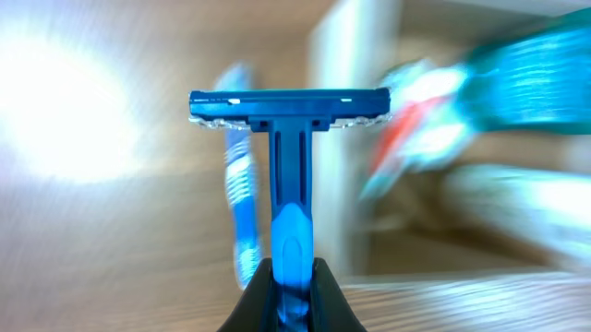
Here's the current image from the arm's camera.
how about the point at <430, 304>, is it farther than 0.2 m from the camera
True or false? true
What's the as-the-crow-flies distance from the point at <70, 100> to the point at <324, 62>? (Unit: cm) about 20.1 cm
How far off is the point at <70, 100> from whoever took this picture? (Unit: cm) about 23.0 cm
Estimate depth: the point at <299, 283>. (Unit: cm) about 7.7 cm
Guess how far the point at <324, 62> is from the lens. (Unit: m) about 0.245 m
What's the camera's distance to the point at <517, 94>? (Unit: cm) about 21.6 cm
